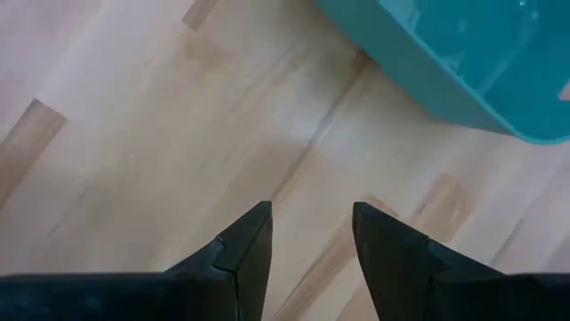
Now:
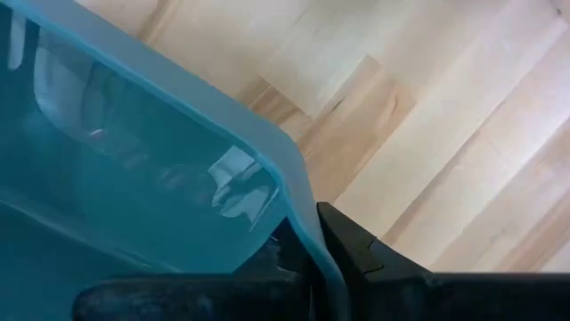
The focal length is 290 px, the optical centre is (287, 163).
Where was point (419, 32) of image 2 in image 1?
[474, 155]
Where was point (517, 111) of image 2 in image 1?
[550, 203]
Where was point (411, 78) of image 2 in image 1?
[471, 186]
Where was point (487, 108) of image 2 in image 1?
[528, 202]
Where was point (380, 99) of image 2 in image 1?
[451, 202]
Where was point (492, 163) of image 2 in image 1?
[537, 242]
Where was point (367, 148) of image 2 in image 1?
[444, 238]
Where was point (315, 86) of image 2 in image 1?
[406, 197]
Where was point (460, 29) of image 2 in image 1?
[502, 151]
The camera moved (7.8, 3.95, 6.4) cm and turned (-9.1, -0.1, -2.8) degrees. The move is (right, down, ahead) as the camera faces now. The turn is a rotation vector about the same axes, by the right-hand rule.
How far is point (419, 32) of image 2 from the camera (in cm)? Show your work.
Match in image 1: (474, 155)
Lens distortion: small
With the camera's turn undone = (474, 155) rotated by (9.1, 0.1, 2.8) degrees = (479, 118)
Parallax in y = 118 − 32 = 86 px
Pixels from centre = 118 − 163 = -45 px
Depth = (focal length × move down − pixels from centre × move ahead) / parallax = (290 × 3.95 − (-45) × 6.4) / 86 = (1145.5 − (-288)) / 86 = 1433.5 / 86 = 16.7 cm
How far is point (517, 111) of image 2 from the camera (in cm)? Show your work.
Match in image 1: (550, 203)
Lens distortion: small
With the camera's turn undone = (550, 203) rotated by (9.1, 0.1, 2.8) degrees = (546, 169)
Parallax in y = 169 − 111 = 58 px
Pixels from centre = 169 − 163 = 6 px
Depth = (focal length × move down − pixels from centre × move ahead) / parallax = (290 × 3.95 − 6 × 6.4) / 58 = (1145.5 − 38.4) / 58 = 1107.1 / 58 = 19.1 cm
